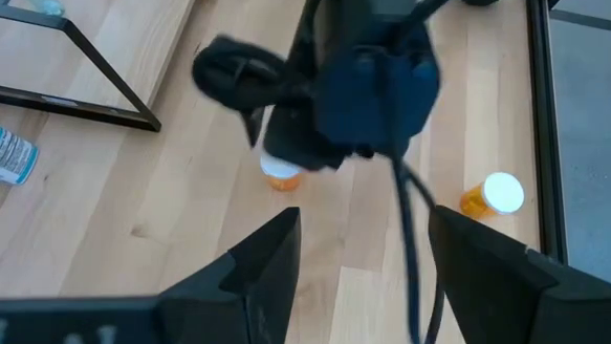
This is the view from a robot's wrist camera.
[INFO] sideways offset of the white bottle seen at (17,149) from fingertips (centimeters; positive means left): 35.3
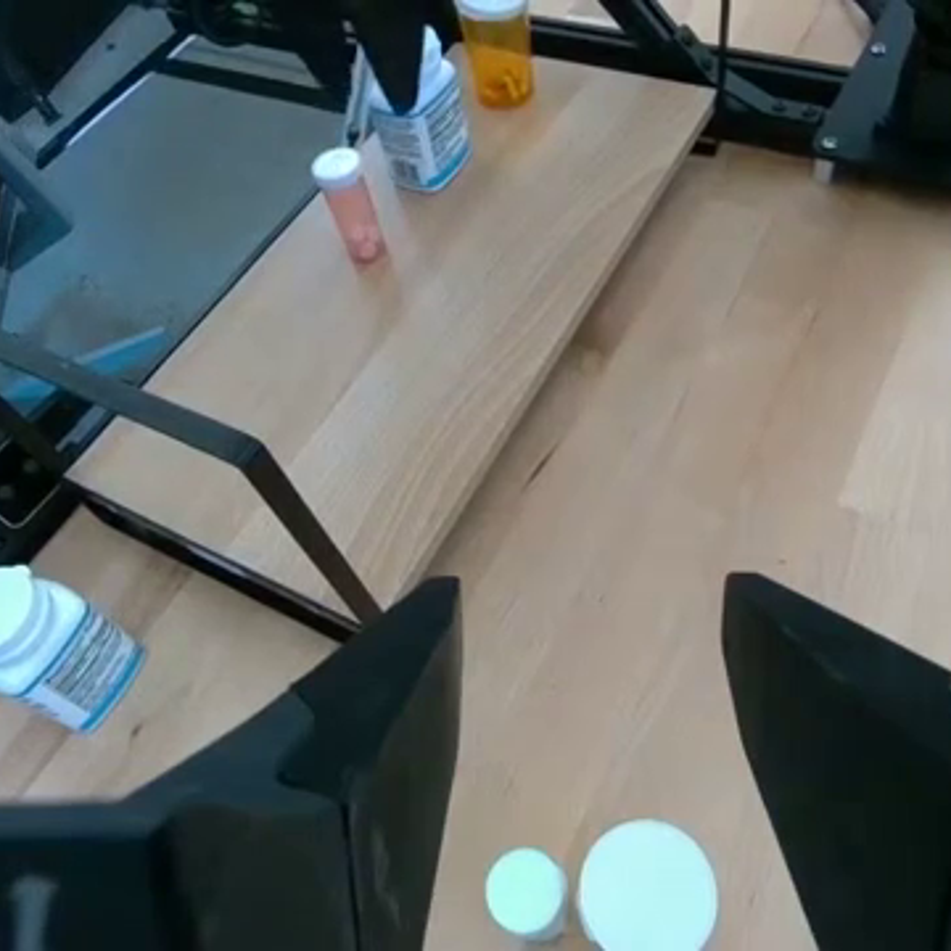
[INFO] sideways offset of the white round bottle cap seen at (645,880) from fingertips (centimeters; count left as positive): -3.0
